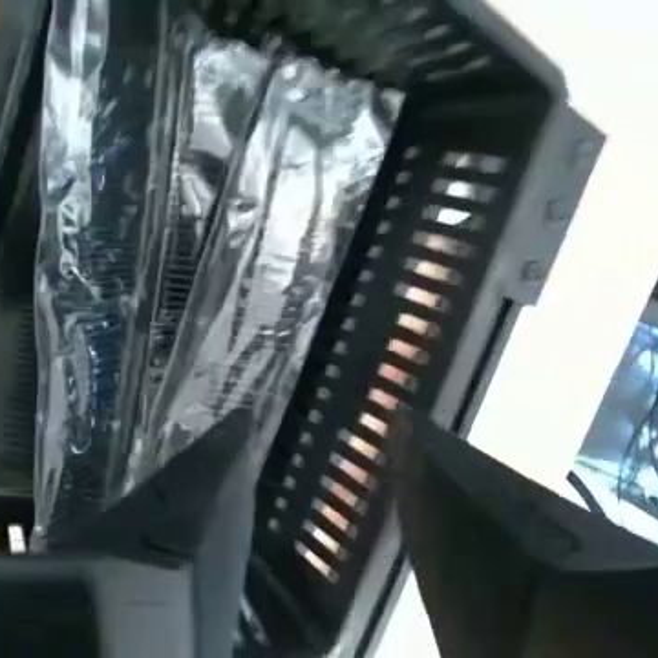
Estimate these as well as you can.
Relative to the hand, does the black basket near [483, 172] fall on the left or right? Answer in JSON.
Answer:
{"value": "right"}
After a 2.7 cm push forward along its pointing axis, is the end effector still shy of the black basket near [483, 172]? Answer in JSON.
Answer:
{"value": true}
